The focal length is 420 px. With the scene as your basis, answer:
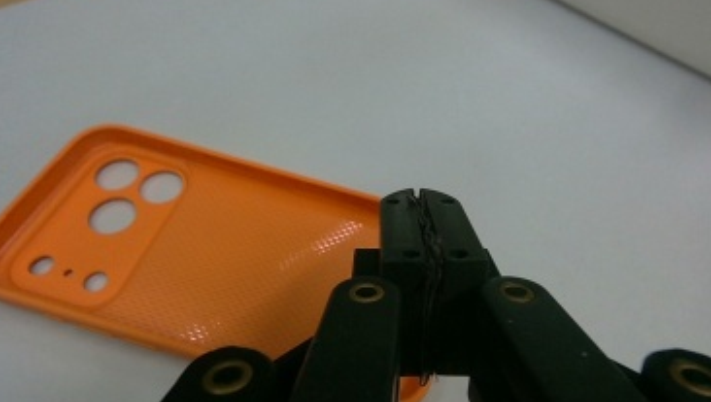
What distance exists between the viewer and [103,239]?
6.26 inches

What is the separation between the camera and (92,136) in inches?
7.02

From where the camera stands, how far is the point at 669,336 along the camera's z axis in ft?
0.487

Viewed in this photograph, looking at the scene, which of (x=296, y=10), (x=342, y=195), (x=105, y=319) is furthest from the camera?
(x=296, y=10)

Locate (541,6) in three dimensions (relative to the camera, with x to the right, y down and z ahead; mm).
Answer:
(123, -129, 276)

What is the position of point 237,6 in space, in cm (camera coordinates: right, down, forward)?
(-6.9, -11.5, 25.5)

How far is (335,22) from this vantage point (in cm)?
25.2

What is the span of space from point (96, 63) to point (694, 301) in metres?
0.292

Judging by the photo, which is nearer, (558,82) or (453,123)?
(453,123)

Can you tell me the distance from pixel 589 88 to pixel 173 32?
0.232m

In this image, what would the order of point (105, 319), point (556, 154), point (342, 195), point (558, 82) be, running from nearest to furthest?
point (105, 319), point (342, 195), point (556, 154), point (558, 82)

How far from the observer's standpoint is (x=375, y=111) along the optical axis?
0.209 meters

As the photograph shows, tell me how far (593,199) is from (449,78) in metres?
0.096

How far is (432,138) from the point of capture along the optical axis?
0.658ft

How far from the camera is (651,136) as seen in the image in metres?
0.210

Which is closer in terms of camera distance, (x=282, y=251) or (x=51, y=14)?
(x=282, y=251)

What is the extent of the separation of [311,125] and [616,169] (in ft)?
0.483

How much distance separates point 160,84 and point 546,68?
0.208 metres

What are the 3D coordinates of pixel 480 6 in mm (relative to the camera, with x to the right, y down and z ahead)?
(81, -126, 271)

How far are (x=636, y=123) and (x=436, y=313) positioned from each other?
0.699 feet

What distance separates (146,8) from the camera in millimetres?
249

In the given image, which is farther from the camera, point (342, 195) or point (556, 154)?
point (556, 154)

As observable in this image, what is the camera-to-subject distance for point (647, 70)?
0.243 meters
